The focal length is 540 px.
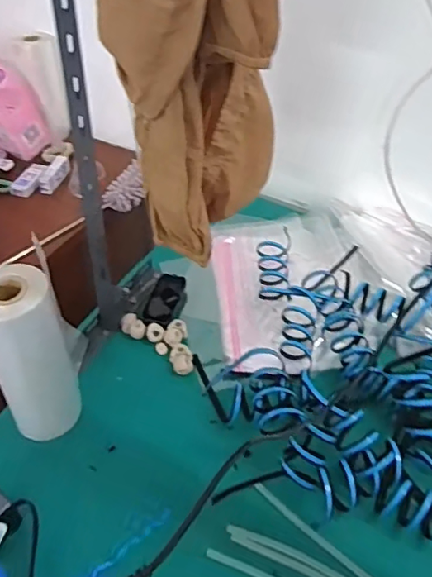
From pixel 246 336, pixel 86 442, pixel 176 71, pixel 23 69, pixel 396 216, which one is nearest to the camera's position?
pixel 176 71

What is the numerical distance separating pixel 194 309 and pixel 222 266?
10.9 cm

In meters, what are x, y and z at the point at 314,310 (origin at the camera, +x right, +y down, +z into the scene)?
(0.165, 0.033, 0.909)

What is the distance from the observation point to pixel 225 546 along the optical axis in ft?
2.24

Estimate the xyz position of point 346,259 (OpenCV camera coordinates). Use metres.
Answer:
(0.239, -0.055, 0.987)

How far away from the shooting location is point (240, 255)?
1.03 meters

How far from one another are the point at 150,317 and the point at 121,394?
0.14 meters

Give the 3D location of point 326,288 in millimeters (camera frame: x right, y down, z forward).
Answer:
(190, -3, 927)

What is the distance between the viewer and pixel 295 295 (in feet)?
3.07

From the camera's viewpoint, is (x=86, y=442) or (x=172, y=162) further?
(x=86, y=442)

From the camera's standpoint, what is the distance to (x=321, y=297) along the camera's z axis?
903 millimetres

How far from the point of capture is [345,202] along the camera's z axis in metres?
1.11

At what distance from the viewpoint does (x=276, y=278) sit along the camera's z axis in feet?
3.14

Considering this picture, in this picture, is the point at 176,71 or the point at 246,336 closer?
the point at 176,71

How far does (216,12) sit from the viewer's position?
1.528 feet

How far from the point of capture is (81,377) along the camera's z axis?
858mm

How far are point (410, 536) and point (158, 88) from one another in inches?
23.55

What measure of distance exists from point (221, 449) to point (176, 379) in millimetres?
135

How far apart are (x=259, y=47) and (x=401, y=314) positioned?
55.9 centimetres

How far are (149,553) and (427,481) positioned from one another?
360mm

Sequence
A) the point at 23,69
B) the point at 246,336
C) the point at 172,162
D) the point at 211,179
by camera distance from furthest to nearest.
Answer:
the point at 23,69
the point at 246,336
the point at 211,179
the point at 172,162

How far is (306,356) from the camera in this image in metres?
0.84

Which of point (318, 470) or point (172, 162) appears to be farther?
point (318, 470)
